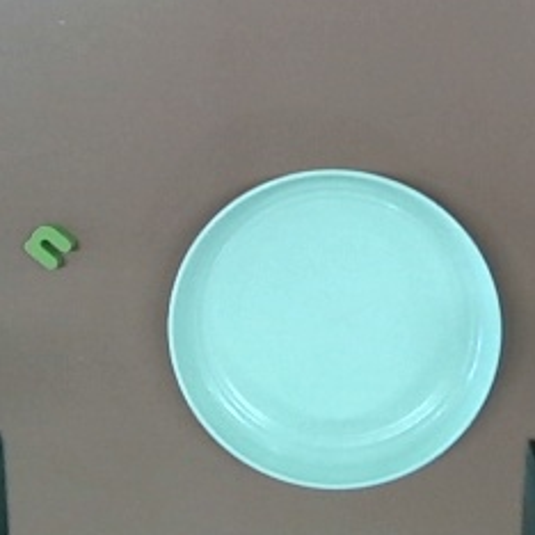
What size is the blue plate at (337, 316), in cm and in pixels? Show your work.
Physical size ~ 19.7 cm
Edge pixels: (170, 329), (499, 329)
Apparent size = 499 - 170 = 329 px
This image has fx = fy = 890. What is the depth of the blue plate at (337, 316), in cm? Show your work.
Distance from the camera = focal length * physical size / apparent size = 890 * 19.7 / 329 = 53.3 cm
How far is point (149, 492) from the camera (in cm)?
57.2
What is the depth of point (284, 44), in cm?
53.0
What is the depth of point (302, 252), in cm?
54.0
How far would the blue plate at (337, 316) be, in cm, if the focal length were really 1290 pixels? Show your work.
Distance from the camera = focal length * physical size / apparent size = 1290 * 19.7 / 329 = 77.2 cm
